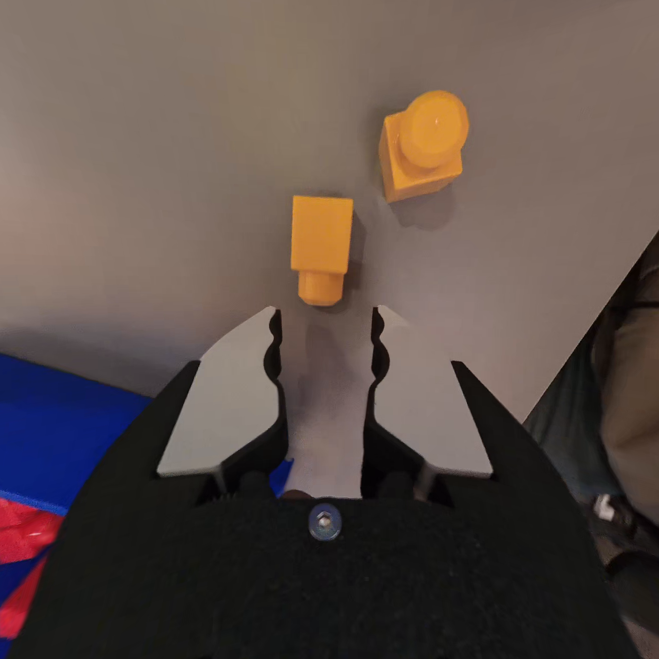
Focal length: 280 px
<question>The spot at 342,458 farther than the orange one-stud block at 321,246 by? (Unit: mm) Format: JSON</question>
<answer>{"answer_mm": 71}</answer>
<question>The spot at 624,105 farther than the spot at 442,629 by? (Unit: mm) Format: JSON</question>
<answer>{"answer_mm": 107}</answer>
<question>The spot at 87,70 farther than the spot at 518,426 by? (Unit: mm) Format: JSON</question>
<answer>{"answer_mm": 94}</answer>
